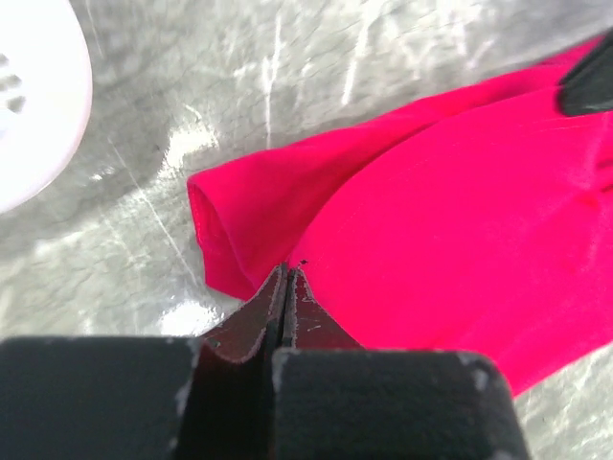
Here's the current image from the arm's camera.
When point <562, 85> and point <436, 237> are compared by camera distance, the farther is point <436, 237>.
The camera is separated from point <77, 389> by 0.031 m.
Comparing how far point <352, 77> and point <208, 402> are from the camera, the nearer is point <208, 402>.
